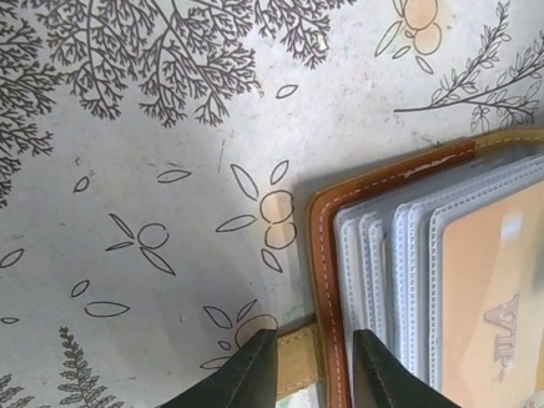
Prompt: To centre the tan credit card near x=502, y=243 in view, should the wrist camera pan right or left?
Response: Right.

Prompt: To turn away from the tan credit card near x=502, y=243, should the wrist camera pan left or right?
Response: Left.

